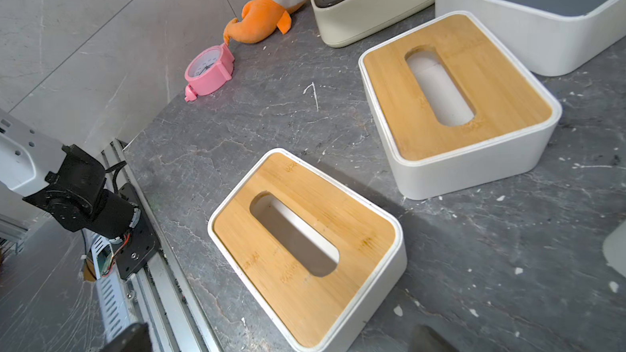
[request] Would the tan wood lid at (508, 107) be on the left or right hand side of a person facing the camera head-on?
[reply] left
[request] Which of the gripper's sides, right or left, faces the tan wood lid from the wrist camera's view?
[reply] right
